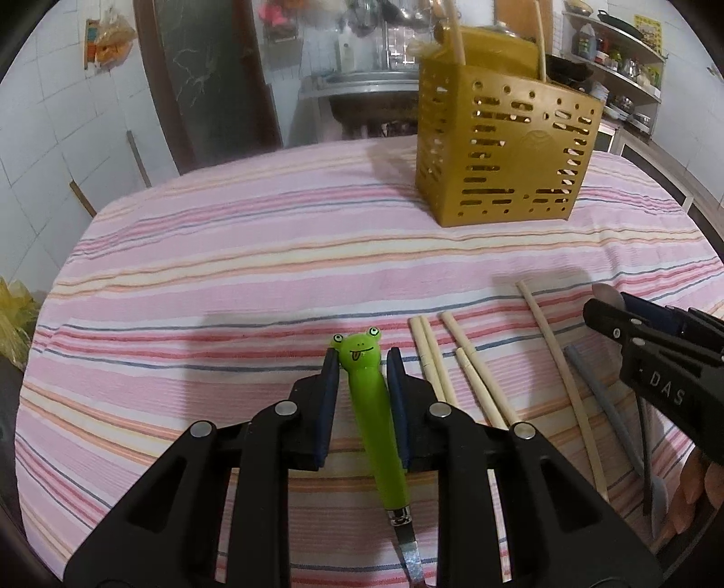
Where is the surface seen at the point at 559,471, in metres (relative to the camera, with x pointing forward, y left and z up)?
(0.043, -0.047, -0.044)

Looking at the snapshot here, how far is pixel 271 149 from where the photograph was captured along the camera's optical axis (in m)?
1.337

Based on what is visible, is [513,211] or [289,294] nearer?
[289,294]

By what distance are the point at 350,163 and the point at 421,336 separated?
0.213 m

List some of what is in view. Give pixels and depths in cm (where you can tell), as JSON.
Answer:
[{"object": "yellow slotted utensil holder", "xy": [502, 158], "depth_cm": 17.2}, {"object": "pink striped cloth", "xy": [225, 254], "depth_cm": 20.3}, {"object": "green frog-handled utensil", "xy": [369, 397], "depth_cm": 10.2}, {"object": "yellow bag", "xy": [13, 316]}, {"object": "grey utensil", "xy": [602, 397]}]

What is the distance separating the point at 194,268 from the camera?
0.638 feet

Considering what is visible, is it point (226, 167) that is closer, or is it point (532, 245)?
point (532, 245)

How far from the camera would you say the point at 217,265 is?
0.641 ft

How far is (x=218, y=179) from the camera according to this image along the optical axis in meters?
0.290

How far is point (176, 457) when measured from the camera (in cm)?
4.8

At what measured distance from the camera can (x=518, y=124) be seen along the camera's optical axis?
149 mm

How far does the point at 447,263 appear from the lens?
185 mm

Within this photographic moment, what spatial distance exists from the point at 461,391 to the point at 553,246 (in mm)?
153

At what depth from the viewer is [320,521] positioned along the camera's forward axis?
0.299 feet

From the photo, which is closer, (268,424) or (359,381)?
(268,424)

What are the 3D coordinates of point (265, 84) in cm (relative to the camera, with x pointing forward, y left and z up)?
(105.1, 47.7, 100.8)

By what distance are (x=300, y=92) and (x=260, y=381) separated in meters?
0.893

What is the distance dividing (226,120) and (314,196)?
1.393 meters
